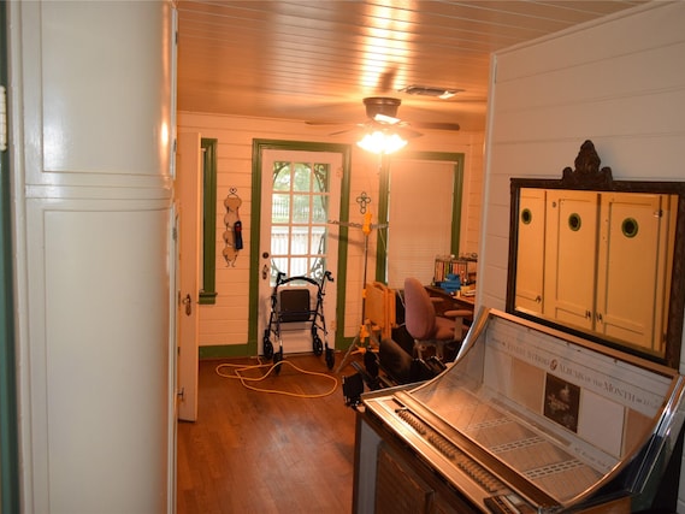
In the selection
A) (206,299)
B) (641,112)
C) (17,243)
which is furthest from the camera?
(206,299)

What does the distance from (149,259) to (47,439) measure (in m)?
0.44

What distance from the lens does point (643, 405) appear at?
1816 millimetres

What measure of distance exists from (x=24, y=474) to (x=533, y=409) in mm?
1672

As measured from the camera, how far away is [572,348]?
82.1 inches

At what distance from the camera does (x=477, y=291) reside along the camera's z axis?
110 inches

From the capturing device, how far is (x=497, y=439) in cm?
211

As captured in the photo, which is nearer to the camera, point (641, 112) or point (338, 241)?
point (641, 112)

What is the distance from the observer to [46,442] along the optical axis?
1.30m

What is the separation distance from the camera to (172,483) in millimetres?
1903

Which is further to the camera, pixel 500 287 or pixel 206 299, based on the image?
pixel 206 299

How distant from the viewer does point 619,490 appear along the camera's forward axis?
66.3 inches

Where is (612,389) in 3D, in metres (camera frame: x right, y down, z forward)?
(0.85, 0.42, 1.92)

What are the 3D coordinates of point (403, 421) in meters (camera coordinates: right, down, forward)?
(0.22, 0.60, 2.24)

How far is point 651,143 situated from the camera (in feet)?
6.09

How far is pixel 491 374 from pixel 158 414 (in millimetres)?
1437

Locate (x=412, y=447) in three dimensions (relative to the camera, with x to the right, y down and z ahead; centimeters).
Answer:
(24, 65, 209)

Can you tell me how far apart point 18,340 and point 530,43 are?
2049mm

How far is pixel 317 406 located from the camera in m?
4.90

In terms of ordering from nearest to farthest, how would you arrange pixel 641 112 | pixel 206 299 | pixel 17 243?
pixel 17 243, pixel 641 112, pixel 206 299

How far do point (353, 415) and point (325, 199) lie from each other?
2320 mm

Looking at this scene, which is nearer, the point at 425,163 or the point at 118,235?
the point at 118,235

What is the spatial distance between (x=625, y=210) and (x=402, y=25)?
3.26 ft
